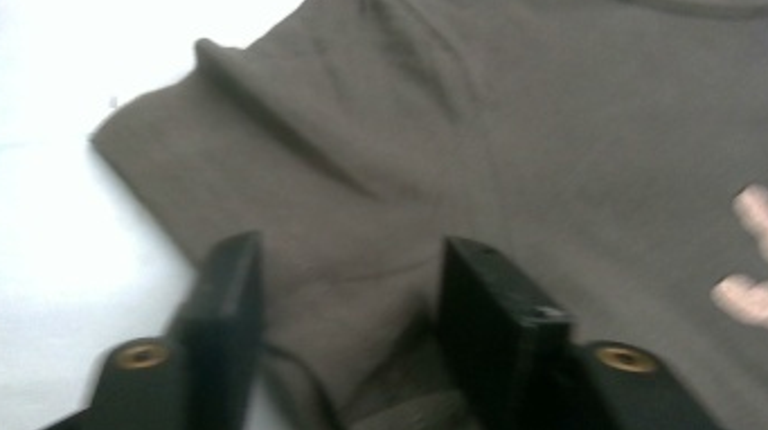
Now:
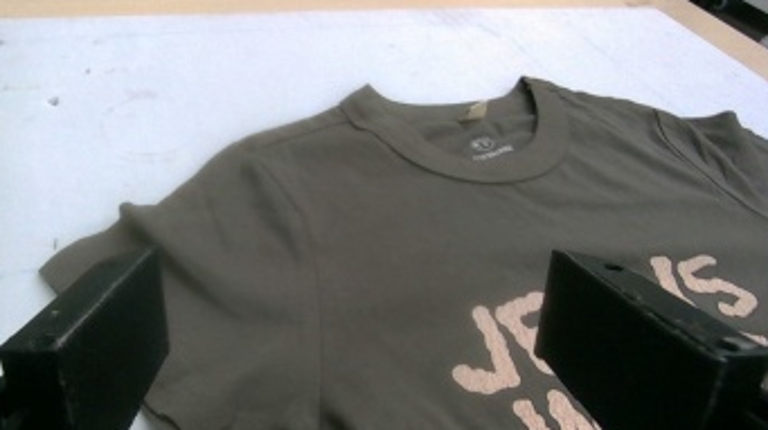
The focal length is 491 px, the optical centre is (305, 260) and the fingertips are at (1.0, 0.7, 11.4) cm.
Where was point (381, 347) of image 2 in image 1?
[599, 247]
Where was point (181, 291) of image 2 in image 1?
[287, 160]
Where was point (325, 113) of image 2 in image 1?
out of view
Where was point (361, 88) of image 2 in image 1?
out of view
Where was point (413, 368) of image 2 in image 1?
[653, 277]
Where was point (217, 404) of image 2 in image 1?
[360, 330]
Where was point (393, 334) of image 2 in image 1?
[614, 228]
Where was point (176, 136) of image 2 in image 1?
out of view
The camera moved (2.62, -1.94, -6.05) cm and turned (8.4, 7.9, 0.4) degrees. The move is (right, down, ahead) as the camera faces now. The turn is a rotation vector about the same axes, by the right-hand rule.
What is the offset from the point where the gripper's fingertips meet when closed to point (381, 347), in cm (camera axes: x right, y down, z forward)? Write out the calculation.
In image 1: (599, 247)
Lens distortion: small
Corrected for the turn = (599, 247) rotated by (-8.4, -7.9, -0.4) degrees = (515, 316)
Parallax in x = 515 - 381 = 134 px
Pixels from centre = 515 - 305 = 210 px
Depth = (focal length * move right - pixels from centre * move ahead) / parallax = (491 * 2.62 - 210 * (-6.05)) / 134 = (1286.42 - (-1270.5)) / 134 = 2556.92 / 134 = 19.1 cm
Right of the camera = (x - centre x) * depth / focal length = (381 - 305) * 19.1 / 491 = 3.0 cm
Down from the camera = (y - centre y) * depth / focal length = (347 - 260) * 19.1 / 491 = 3.4 cm
From the fingertips = (right, down, depth) - fingertips = (3.0, 3.4, 19.1) - (1.0, 0.7, 11.4) = (2.0, 2.7, 7.7) cm
Would the fingertips close on that exact spot? no
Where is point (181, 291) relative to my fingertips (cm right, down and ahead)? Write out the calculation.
In image 1: (287, 160)
Lens distortion: small
Corrected for the turn = (287, 160) rotated by (-8.4, -7.9, -0.4) degrees = (219, 233)
Parallax in y = 233 - 291 = -58 px
Pixels from centre = 233 - 260 = -27 px
Depth = (focal length * move down - pixels from centre * move ahead) / parallax = (491 * (-1.94) - (-27) * (-6.05)) / (-58) = (-952.54 - 163.35) / (-58) = -1115.89 / (-58) = 19.2 cm
Right of the camera = (x - centre x) * depth / focal length = (181 - 305) * 19.2 / 491 = -4.8 cm
Down from the camera = (y - centre y) * depth / focal length = (291 - 260) * 19.2 / 491 = 1.2 cm
From the fingertips = (right, down, depth) - fingertips = (-4.8, 1.2, 19.2) - (1.0, 0.7, 11.4) = (-5.8, 0.5, 7.8) cm
Would the fingertips close on that exact spot? no
